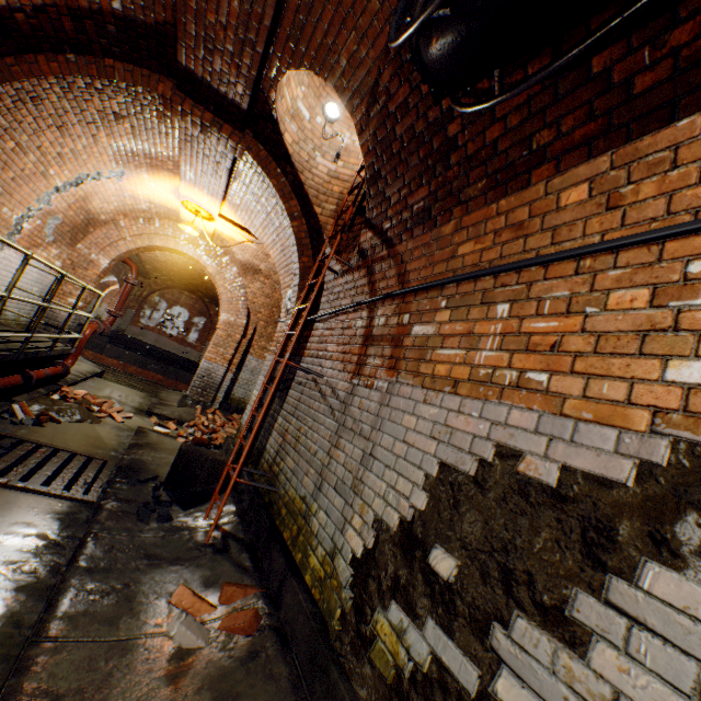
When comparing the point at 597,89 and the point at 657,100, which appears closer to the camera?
the point at 657,100

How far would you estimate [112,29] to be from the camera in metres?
3.62

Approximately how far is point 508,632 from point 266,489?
2.73 m

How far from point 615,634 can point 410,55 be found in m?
2.64

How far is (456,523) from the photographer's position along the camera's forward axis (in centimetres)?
167

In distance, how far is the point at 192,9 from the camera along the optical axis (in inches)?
124

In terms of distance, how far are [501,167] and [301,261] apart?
11.1ft

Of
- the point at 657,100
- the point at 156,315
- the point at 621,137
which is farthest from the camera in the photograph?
the point at 156,315

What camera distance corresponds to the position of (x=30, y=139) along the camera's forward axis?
190 inches

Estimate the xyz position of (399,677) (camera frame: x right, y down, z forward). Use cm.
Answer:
(22, 150, 160)

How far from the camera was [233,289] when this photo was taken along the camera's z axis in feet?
33.6

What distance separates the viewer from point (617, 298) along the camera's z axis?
1.42 meters

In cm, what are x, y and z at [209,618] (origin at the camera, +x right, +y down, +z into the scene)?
(-97, 184, 241)

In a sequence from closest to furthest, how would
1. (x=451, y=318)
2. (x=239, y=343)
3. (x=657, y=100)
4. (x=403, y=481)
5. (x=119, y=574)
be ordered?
(x=657, y=100), (x=403, y=481), (x=451, y=318), (x=119, y=574), (x=239, y=343)

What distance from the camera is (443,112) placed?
95.7 inches

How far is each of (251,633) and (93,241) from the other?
9.82 m

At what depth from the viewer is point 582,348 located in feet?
4.83

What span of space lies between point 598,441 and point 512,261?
42.2 inches

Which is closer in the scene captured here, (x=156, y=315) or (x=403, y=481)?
(x=403, y=481)

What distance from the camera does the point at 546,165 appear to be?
6.04 ft

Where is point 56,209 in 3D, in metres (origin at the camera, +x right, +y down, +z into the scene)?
(-5.63, -2.69, 6.71)

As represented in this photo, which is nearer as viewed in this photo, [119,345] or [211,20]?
[211,20]

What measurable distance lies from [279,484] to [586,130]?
3658mm
